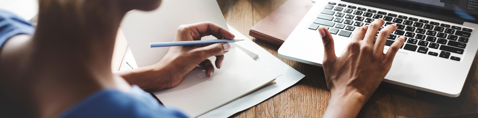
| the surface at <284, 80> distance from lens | 55 centimetres. |
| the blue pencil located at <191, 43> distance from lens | 53 centimetres. |
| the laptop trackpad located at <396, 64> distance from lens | 53 centimetres. |
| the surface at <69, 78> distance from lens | 24 centimetres. |
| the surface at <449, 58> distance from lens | 52 centimetres. |
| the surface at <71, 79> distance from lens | 24 centimetres. |
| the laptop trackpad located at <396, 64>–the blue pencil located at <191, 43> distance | 36 centimetres. |
